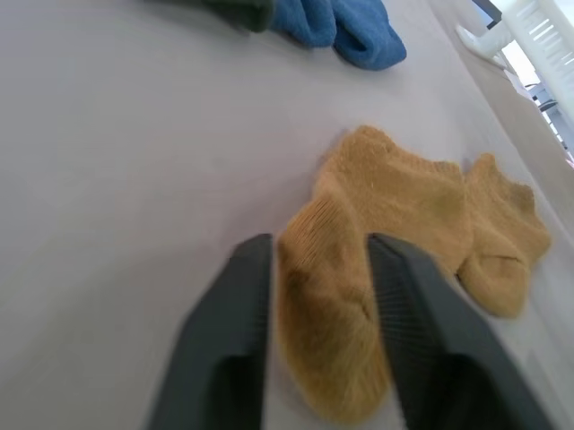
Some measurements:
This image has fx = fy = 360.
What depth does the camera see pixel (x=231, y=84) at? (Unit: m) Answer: 0.152
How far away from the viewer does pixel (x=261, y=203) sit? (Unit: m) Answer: 0.131
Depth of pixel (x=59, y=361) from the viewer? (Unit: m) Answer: 0.075
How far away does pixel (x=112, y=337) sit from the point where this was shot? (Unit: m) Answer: 0.083
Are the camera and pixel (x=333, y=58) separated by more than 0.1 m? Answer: Yes.
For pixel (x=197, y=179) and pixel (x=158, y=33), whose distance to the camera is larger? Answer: pixel (x=158, y=33)
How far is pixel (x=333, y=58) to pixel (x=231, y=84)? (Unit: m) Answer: 0.098
